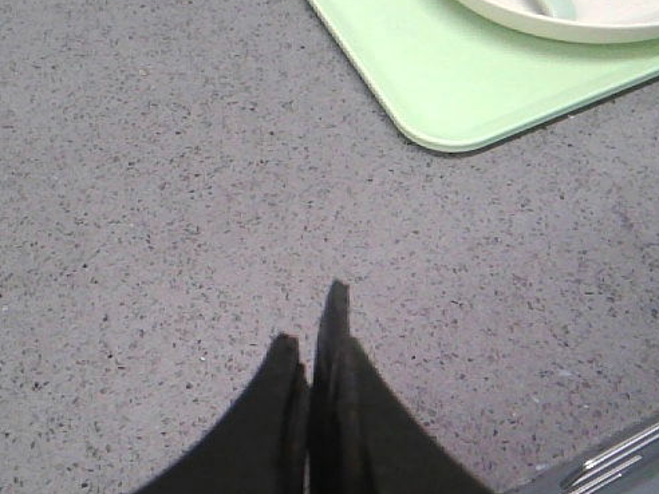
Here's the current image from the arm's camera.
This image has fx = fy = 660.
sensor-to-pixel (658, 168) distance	34.1 cm
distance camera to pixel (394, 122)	35.6 cm
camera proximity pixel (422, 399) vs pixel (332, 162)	pixel (422, 399)
